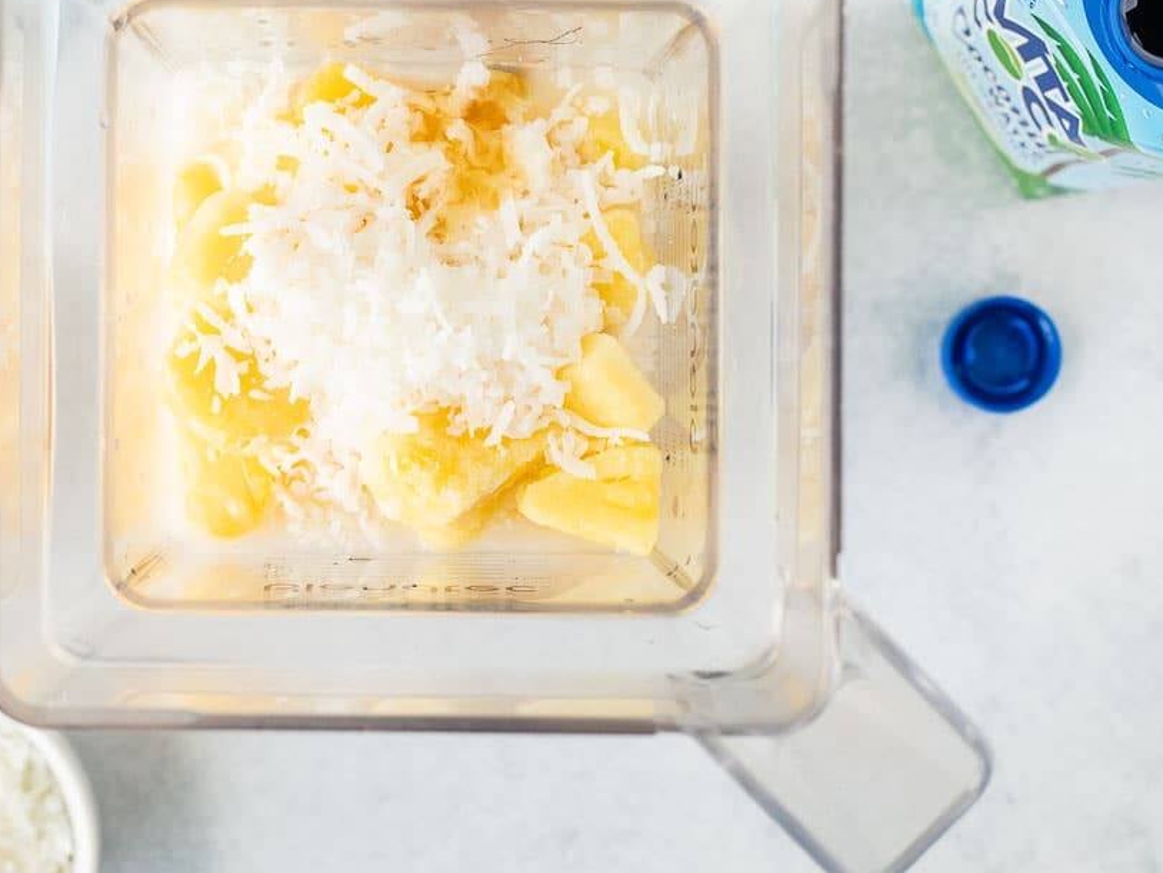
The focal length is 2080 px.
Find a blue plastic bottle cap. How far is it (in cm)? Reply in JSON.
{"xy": [1000, 355], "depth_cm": 57.4}
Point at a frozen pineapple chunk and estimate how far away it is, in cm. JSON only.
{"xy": [440, 472], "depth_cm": 47.6}
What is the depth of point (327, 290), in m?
0.47
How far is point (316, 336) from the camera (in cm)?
47.6
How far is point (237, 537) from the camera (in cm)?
49.8
